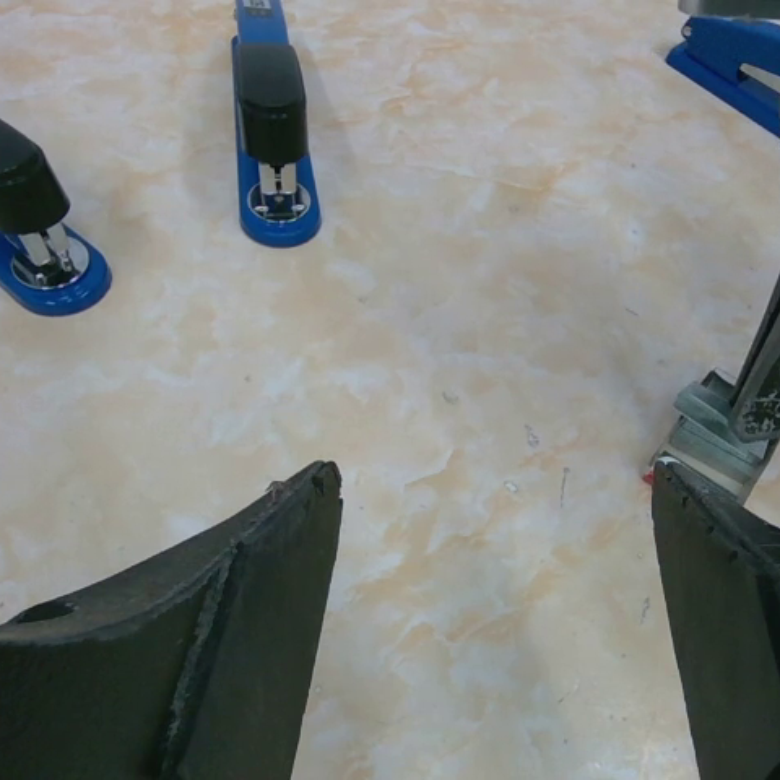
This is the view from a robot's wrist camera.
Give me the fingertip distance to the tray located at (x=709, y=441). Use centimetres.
17.4 cm.

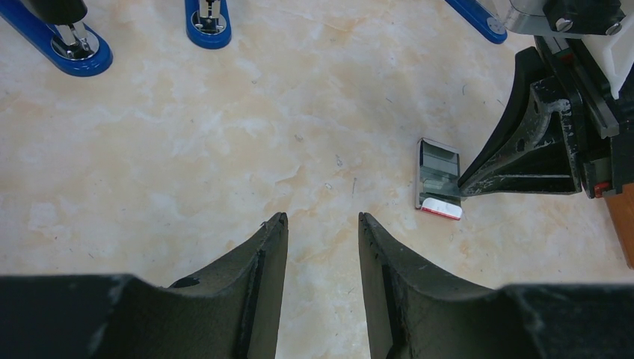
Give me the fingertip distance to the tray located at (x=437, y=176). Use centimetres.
17.0 cm.

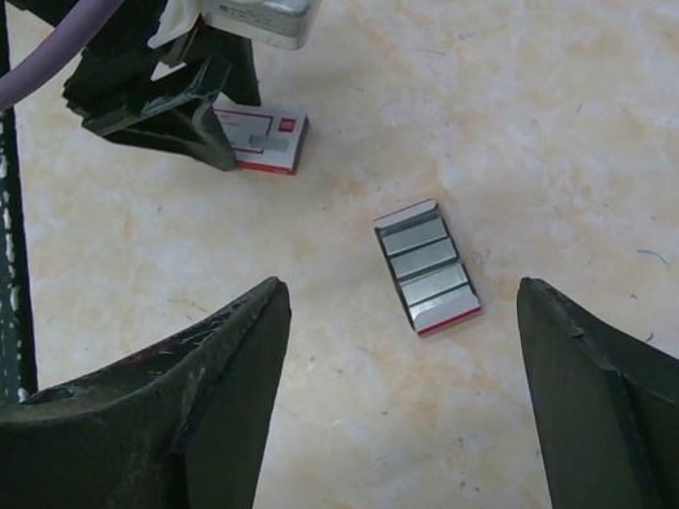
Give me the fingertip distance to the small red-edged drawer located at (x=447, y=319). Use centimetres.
16.4 cm.

